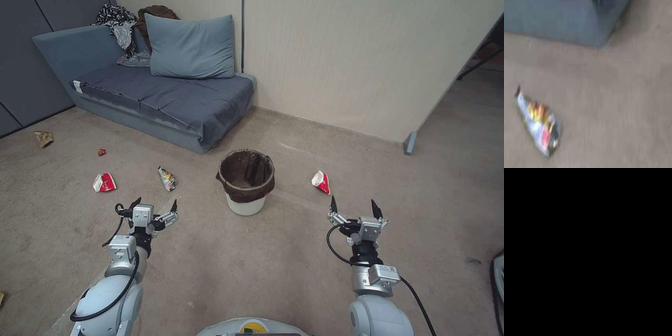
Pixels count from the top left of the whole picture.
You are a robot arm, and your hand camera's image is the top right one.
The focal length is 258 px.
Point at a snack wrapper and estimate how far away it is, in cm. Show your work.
Pixel: (539, 124)
Opposite edges: (526, 125), (552, 112)
Size in pixels = √((552 − 526)² + (125 − 112)²) = 29 px
True size ≈ 7.0 cm
Distance = focal length × true size / size in pixels = 258 × 7.0 / 29 = 62.3 cm
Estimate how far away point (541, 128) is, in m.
0.630
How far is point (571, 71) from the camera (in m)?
0.769
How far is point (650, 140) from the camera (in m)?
0.563
